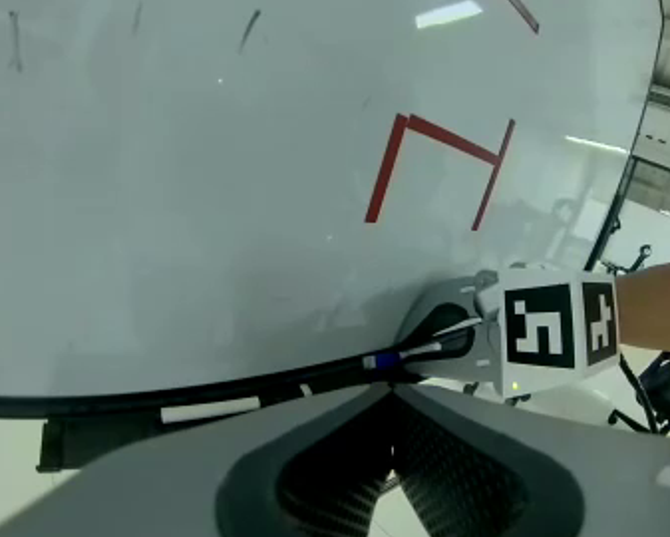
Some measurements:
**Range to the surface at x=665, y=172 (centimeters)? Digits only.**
254.3

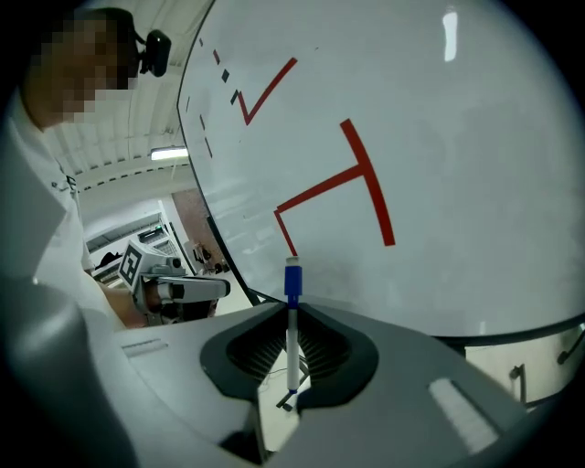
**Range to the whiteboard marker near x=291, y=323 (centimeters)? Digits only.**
10.8

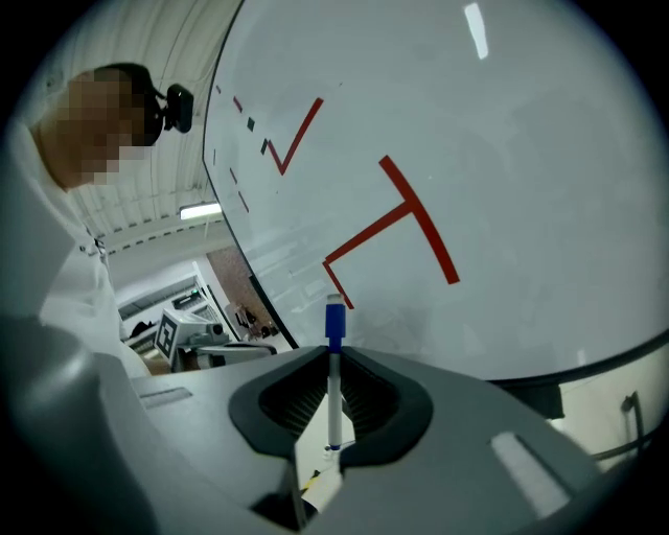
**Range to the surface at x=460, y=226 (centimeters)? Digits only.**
9.9

